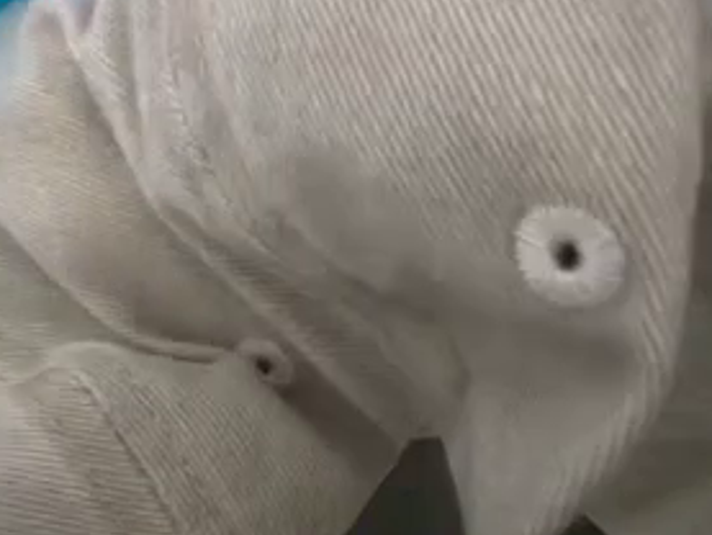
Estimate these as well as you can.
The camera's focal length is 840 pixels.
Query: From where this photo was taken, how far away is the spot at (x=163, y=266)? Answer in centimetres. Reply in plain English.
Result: The estimated depth of the spot at (x=163, y=266) from the camera is 11.3 centimetres.
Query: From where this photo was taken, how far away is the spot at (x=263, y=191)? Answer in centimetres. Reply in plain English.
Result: The estimated depth of the spot at (x=263, y=191) from the camera is 9.4 centimetres.
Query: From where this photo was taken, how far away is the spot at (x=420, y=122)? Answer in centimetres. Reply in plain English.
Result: The estimated depth of the spot at (x=420, y=122) from the camera is 8.0 centimetres.
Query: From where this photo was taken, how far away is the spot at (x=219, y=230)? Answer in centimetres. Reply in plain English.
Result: The estimated depth of the spot at (x=219, y=230) from the camera is 10.3 centimetres.
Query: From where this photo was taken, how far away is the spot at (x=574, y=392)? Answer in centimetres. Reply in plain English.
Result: The estimated depth of the spot at (x=574, y=392) from the camera is 8.1 centimetres.
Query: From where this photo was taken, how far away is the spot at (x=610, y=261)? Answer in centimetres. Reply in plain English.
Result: The estimated depth of the spot at (x=610, y=261) from the camera is 7.5 centimetres.
